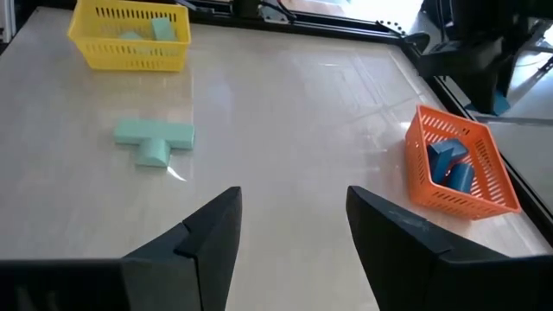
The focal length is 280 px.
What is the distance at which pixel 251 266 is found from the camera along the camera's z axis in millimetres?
276

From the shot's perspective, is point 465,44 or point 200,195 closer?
point 465,44

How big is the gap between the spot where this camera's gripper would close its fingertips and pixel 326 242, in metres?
0.218

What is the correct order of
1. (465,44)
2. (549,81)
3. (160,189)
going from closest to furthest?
(465,44)
(160,189)
(549,81)

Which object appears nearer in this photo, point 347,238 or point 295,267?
point 295,267

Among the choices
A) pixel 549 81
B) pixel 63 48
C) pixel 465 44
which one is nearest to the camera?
pixel 465 44

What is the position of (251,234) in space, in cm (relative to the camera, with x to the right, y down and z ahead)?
(-2.5, 8.6, 29.6)

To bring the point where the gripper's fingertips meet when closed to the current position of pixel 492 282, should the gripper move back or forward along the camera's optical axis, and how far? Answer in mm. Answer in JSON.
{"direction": "back", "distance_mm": 63}

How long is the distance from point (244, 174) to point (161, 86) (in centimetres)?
19.1

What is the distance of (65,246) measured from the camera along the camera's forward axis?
0.254 m

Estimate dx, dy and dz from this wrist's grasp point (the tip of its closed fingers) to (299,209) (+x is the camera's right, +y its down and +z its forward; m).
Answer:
(0.018, 0.047, 0.218)

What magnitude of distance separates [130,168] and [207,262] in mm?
292

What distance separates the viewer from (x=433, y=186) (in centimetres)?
32.3

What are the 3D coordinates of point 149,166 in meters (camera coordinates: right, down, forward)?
(-0.144, 0.016, 0.324)

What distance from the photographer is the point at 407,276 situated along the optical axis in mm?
70

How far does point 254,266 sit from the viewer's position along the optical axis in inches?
10.88

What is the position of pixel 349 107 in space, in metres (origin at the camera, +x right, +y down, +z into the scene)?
(0.124, -0.075, 0.468)

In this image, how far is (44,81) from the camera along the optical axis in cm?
37.4

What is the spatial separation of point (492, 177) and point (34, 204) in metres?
0.527

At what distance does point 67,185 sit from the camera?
291 millimetres

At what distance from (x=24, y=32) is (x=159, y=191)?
0.364 m

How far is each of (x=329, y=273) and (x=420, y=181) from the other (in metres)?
0.164

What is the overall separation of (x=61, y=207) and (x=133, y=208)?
6.6 centimetres

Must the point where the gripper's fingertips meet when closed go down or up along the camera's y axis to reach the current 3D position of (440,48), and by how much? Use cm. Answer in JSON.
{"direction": "up", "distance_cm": 11.7}

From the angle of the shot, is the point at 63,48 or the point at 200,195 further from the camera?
the point at 63,48

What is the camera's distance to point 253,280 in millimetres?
268

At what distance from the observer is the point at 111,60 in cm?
39.2
